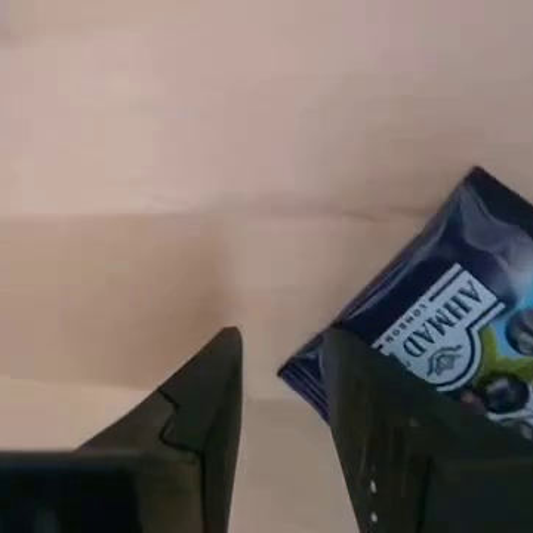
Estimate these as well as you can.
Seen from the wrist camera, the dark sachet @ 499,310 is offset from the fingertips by 0.039 m to the right.
